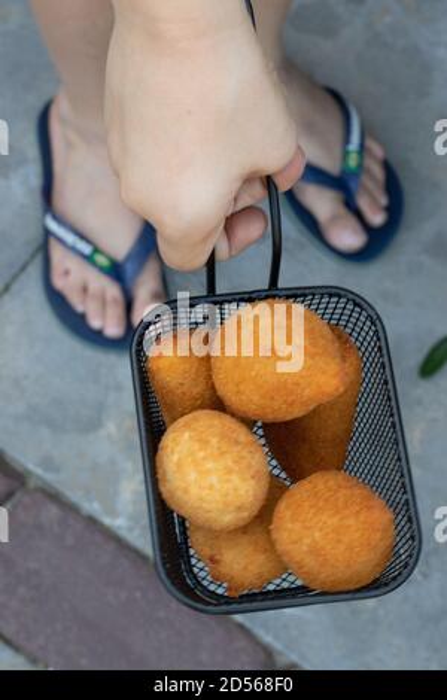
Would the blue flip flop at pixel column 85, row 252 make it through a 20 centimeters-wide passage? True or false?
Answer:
True.
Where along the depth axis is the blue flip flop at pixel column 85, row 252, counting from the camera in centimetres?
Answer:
116 centimeters.
